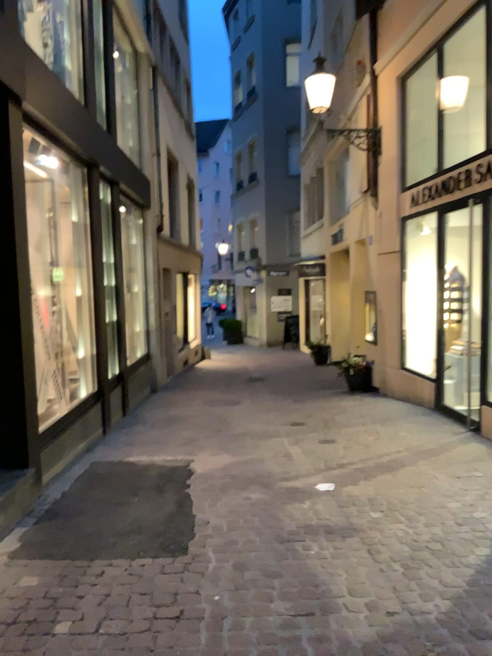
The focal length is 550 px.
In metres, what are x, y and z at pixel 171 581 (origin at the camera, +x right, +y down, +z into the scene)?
(-0.37, 1.32, 2.79)

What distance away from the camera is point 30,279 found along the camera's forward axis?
13.0ft

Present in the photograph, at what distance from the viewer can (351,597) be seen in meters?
2.63

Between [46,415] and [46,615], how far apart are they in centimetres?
221

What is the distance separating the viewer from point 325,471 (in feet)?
15.1

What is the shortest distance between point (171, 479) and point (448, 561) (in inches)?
87.7

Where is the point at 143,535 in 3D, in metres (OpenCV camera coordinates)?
(-0.62, 1.31, 3.38)

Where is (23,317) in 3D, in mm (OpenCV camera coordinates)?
(-1557, -21, 3871)

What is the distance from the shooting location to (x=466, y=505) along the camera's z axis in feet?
12.5

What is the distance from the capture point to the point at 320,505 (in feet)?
12.6

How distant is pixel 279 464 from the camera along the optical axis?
15.8 feet

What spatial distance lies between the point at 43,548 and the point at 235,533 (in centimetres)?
112

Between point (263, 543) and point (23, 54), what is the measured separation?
348 cm

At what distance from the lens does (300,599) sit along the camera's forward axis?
261cm

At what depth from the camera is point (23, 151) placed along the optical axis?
3854mm

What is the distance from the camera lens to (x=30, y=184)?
13.3 feet
